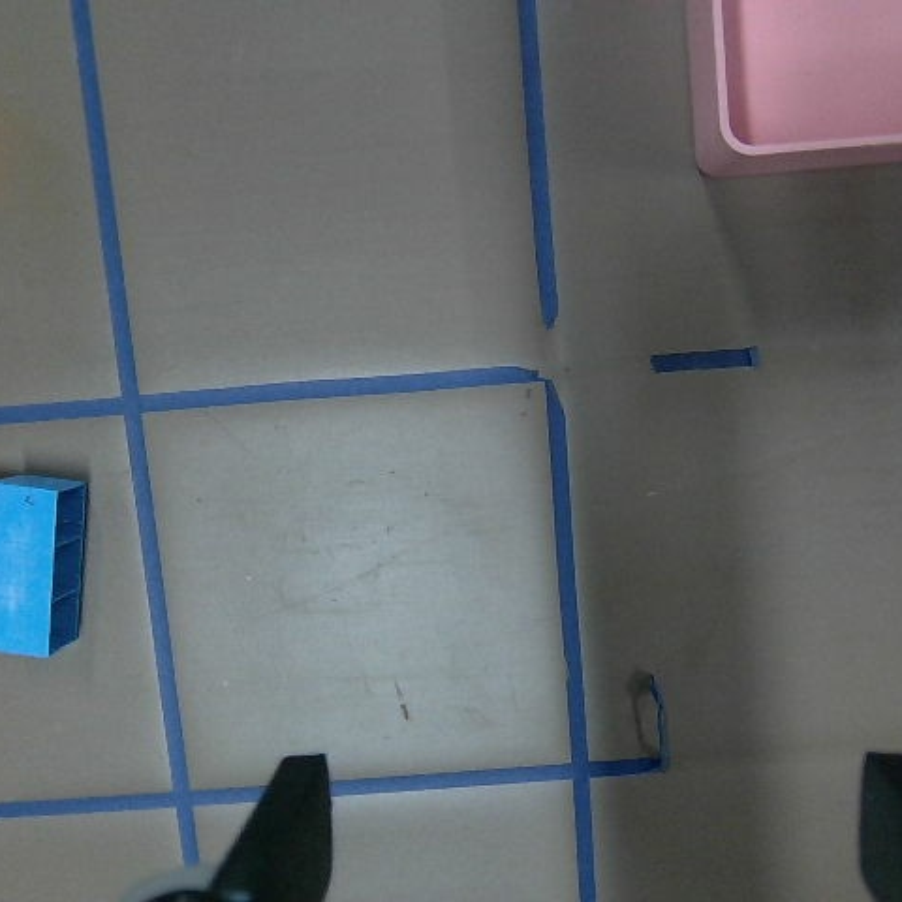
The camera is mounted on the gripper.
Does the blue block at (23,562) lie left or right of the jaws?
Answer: Left
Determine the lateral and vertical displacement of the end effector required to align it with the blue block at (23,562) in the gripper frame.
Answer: Left by 294 mm and down by 37 mm
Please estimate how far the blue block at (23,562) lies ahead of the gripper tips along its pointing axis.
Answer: About 310 mm
